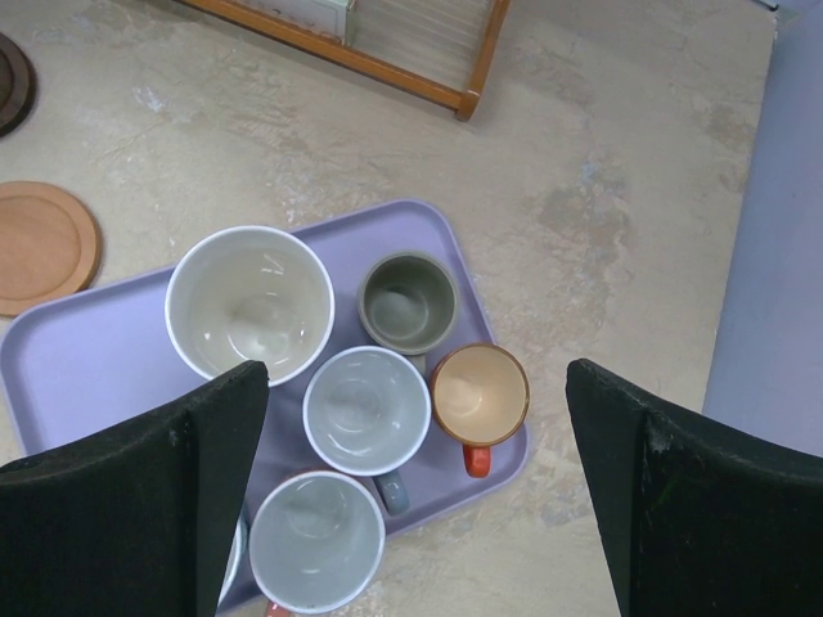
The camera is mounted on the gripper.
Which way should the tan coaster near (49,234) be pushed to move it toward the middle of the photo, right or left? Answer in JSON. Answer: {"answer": "right"}
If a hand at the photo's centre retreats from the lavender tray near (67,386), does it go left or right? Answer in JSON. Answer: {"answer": "right"}
